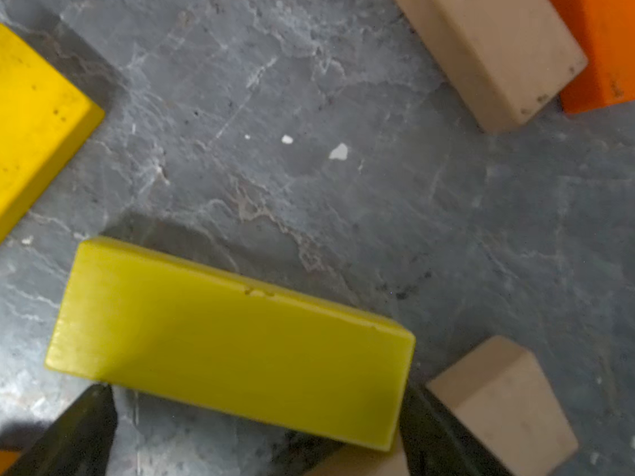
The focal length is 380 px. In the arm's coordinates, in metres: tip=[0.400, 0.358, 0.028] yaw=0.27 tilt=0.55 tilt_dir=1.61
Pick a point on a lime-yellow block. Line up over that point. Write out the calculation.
Lime-yellow block: pixel (229, 346)
Spot straight below the gripper: (266, 403)
Gap right in the picture: about -0.010 m
Gap up in the picture: about 0.014 m
Picture right, in the arm's axes = (cos(yaw), sin(yaw)) = (cos(0.27), sin(0.27)) = (0.964, 0.267)
Picture up, in the arm's axes = (-sin(yaw), cos(yaw)) = (-0.267, 0.964)
Move = gap right * picture right + gap up * picture up = -0.010 * (0.964, 0.267) + 0.014 * (-0.267, 0.964) = (-0.013, 0.011) m
Goal = tip + move = (0.400, 0.358) + (-0.013, 0.011) = (0.387, 0.369) m
Length of the move = sqrt((-0.013)^2 + 0.011^2) = 0.017 m
Already lined up (within 0.02 m)? 0.017 < 0.02, so yes
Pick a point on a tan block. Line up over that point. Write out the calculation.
Tan block: pixel (506, 393)
Spot straight below the gripper: (266, 403)
Gap right in the picture: about 0.066 m
Gap up in the picture: about -0.001 m
Picture right, in the arm's axes = (cos(yaw), sin(yaw)) = (cos(0.27), sin(0.27)) = (0.964, 0.267)
Picture up, in the arm's axes = (-sin(yaw), cos(yaw)) = (-0.267, 0.964)
Move = gap right * picture right + gap up * picture up = 0.066 * (0.964, 0.267) + (-0.001) * (-0.267, 0.964) = (0.064, 0.017) m
Goal = tip + move = (0.400, 0.358) + (0.064, 0.017) = (0.464, 0.375) m
Length of the move = sqrt(0.064^2 + 0.017^2) = 0.066 m
Already lined up (within 0.02 m)? 0.066 >= 0.02, so no
